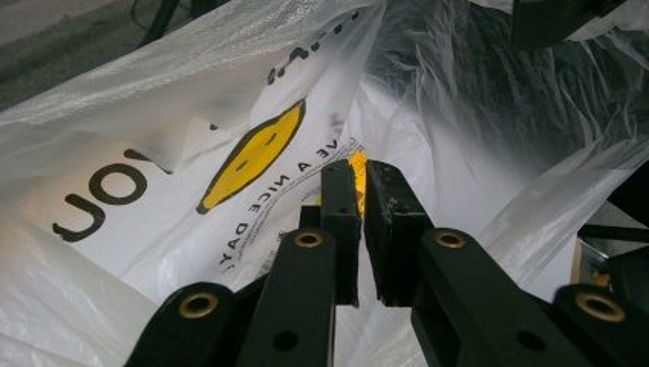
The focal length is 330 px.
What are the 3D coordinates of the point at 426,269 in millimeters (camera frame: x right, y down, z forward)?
(21, 18, 69)

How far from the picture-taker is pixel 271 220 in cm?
34.8

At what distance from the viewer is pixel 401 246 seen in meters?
0.080

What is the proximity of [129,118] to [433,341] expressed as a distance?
0.180 m

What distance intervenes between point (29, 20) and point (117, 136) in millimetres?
1595

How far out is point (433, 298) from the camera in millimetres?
71

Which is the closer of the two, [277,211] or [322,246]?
[322,246]

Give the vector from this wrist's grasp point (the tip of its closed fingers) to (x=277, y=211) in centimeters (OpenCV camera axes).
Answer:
(-5.9, 2.8, 23.9)

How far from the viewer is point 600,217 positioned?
1.527m

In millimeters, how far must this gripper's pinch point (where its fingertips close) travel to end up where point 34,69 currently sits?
1533

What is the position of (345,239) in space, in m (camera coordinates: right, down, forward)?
(0.005, 0.014, 0.081)

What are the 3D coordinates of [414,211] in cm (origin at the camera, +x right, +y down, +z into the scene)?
(2.1, 0.7, 8.0)

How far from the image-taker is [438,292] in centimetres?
6.3

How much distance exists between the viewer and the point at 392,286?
0.083 meters

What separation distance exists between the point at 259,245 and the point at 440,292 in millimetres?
294

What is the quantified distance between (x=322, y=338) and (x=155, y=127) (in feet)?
0.558

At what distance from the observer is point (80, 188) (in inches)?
6.90

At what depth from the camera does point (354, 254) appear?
83 mm

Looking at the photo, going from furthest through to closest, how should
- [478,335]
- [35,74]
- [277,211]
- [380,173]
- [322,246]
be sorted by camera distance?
[35,74] > [277,211] > [380,173] > [322,246] > [478,335]

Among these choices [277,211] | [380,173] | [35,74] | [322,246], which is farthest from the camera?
[35,74]

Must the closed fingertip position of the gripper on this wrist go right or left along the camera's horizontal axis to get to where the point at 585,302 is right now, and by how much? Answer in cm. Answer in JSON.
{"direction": "right", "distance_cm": 3.8}

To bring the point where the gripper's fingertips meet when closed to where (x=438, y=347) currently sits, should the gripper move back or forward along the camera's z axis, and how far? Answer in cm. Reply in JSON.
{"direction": "back", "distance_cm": 4.5}

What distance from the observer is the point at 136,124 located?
178mm

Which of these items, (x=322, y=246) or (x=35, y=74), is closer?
(x=322, y=246)

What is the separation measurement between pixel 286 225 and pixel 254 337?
1.018 ft
